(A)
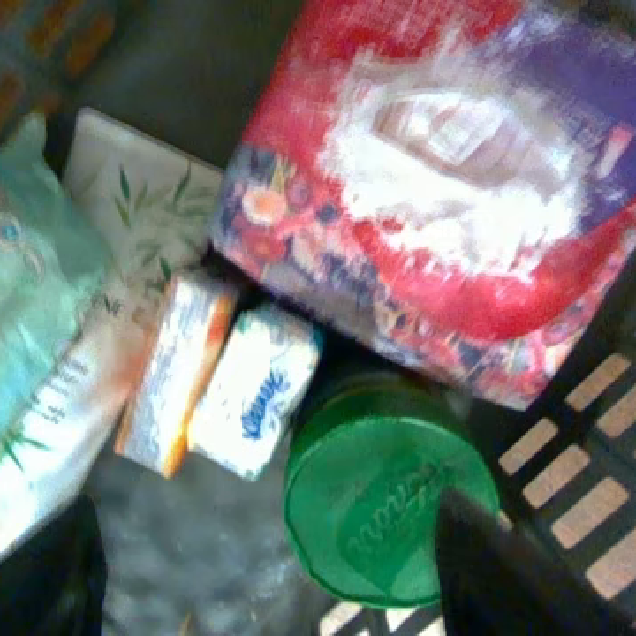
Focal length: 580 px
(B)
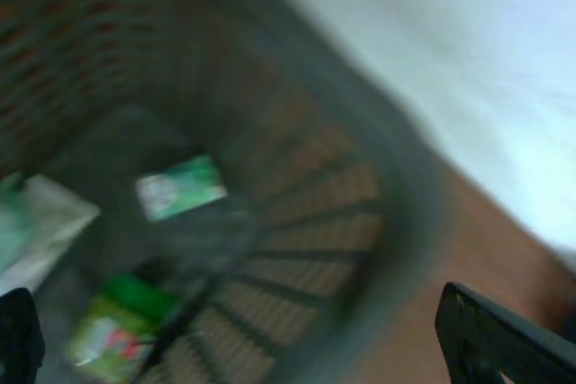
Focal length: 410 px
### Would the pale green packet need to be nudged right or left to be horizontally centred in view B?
Right

